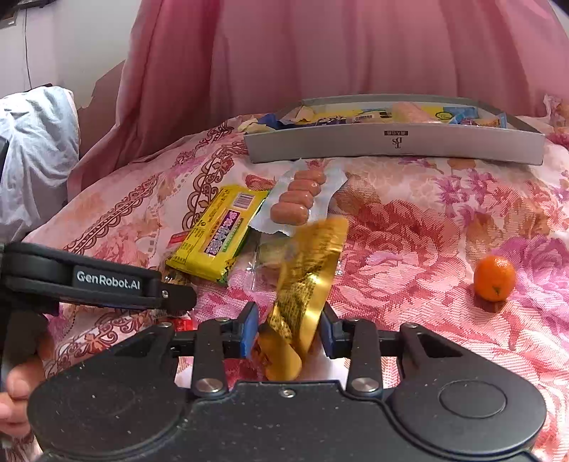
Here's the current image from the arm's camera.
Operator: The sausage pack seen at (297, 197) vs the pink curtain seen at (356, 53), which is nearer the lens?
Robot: The sausage pack.
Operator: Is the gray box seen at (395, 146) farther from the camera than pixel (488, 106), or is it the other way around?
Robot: Pixel (488, 106).
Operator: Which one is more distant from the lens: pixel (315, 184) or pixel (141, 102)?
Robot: Pixel (141, 102).
